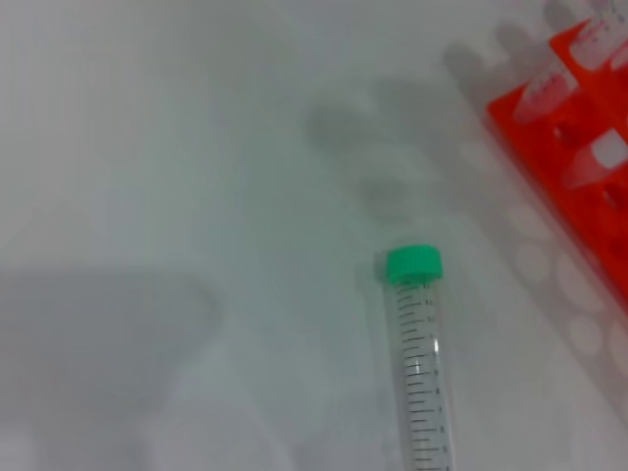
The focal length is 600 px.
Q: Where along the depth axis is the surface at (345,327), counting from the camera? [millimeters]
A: 227
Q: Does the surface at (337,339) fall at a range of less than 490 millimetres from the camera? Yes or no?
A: yes
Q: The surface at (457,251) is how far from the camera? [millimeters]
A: 252
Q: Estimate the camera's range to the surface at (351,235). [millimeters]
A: 240
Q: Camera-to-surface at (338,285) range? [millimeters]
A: 231
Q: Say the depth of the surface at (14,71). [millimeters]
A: 223
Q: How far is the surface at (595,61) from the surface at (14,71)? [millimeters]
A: 218
